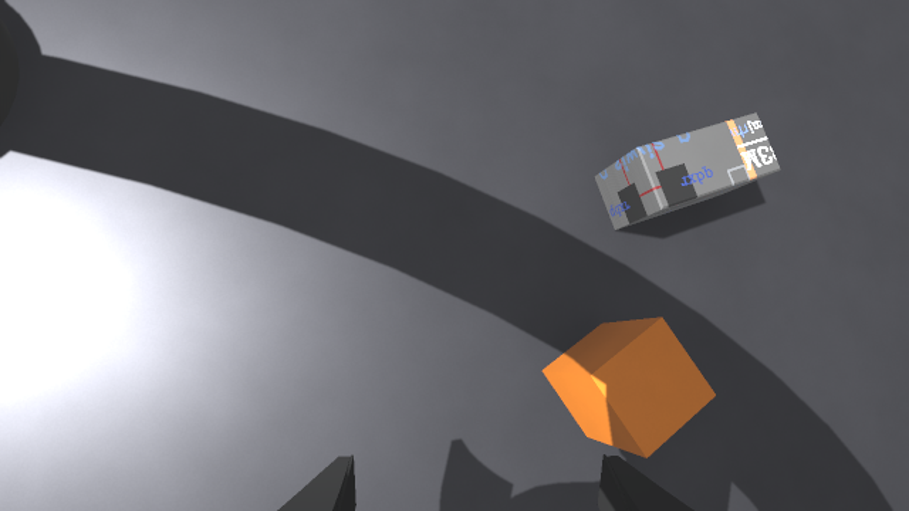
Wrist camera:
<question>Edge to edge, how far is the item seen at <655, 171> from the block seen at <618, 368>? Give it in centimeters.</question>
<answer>4 cm</answer>
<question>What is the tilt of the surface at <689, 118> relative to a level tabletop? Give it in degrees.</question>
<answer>0 degrees</answer>
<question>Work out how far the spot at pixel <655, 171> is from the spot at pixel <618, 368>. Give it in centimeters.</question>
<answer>8 cm</answer>
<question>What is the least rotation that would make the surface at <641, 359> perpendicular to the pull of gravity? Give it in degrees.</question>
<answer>0 degrees</answer>
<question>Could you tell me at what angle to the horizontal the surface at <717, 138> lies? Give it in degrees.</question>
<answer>0 degrees</answer>
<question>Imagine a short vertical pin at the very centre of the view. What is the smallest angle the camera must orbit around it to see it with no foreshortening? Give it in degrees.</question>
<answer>74 degrees</answer>
